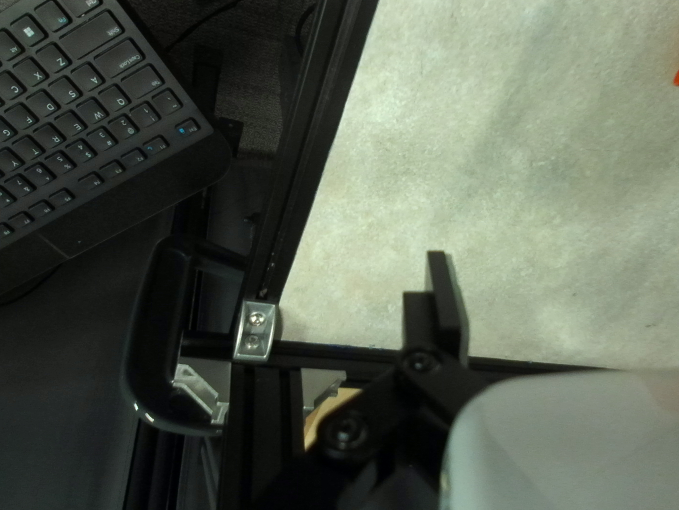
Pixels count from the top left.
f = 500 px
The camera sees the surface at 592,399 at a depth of 7.4 cm.
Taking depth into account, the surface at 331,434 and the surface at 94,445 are 62.2 cm apart.
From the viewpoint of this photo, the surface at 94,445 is 61.6 cm away.
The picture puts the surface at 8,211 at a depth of 41.3 cm.
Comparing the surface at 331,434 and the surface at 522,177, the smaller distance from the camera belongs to the surface at 331,434.
